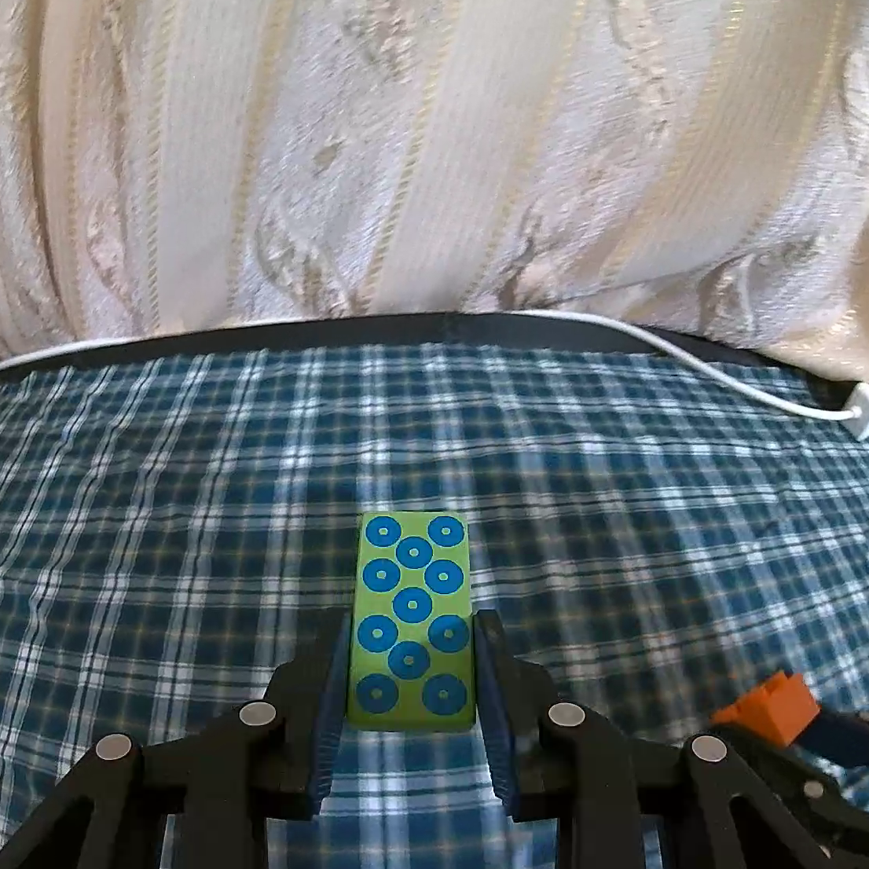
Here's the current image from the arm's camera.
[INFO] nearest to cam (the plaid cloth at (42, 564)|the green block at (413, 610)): the green block
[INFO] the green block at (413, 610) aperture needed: 2.9 centimetres
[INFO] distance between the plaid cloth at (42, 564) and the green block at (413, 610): 18.7 centimetres
